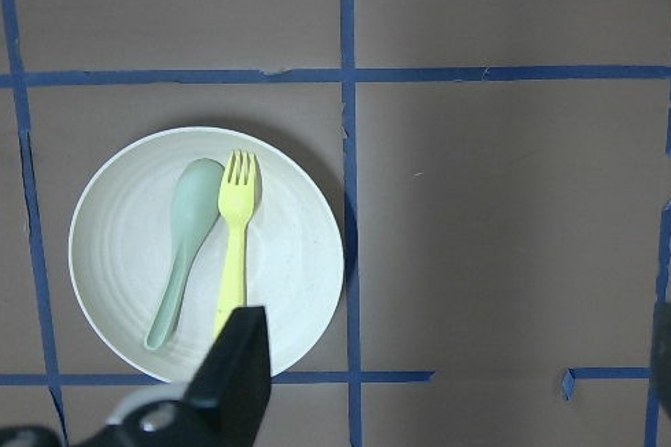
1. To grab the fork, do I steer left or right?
left
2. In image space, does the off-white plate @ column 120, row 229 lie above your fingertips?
yes
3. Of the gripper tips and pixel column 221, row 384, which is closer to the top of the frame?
the gripper tips
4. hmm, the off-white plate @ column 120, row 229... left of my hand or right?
left
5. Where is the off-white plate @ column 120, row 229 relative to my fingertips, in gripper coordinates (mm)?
left 238 / down 74 / forward 307
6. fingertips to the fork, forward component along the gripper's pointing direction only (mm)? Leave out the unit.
303
